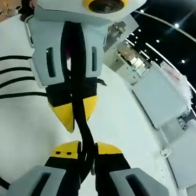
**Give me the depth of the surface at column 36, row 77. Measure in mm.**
About 85 millimetres.

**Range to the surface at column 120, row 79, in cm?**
It's 75.0 centimetres away.

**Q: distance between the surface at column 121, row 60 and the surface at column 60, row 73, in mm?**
My estimate is 3767 millimetres.

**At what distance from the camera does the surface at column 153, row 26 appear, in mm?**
It's about 3351 millimetres away.

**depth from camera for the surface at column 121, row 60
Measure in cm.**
Its depth is about 353.1 centimetres.

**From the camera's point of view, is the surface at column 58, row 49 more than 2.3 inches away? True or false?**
True

